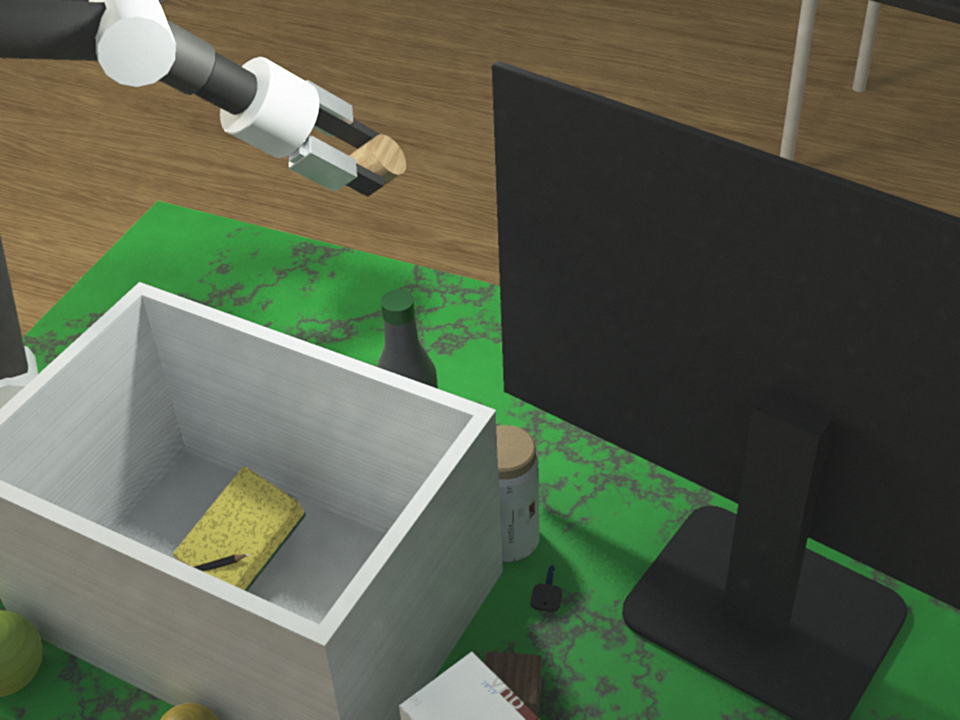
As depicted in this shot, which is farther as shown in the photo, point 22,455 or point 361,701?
point 22,455

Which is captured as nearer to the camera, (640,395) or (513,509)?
(640,395)

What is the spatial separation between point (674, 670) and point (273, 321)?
0.633 m

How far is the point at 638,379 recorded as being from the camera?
109.8 cm

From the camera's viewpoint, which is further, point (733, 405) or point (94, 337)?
point (94, 337)

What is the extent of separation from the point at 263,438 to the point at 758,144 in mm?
1794

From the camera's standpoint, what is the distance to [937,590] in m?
1.031

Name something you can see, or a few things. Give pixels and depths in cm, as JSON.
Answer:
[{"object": "monitor", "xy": [741, 376], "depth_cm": 102.1}]

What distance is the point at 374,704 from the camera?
1.048m

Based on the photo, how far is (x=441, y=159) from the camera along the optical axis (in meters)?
2.787

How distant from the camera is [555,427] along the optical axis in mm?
1373

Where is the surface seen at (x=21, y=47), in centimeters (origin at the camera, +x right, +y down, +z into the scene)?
(-37.3, -25.5, 106.1)

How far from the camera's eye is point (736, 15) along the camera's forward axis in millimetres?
3181

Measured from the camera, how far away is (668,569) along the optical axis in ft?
4.007

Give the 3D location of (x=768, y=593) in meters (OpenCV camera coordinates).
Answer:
(0.248, 0.201, 1.120)

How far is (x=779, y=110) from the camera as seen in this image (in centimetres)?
287.3

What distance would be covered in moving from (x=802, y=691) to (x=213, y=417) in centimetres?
61.3

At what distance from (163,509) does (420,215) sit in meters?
1.424
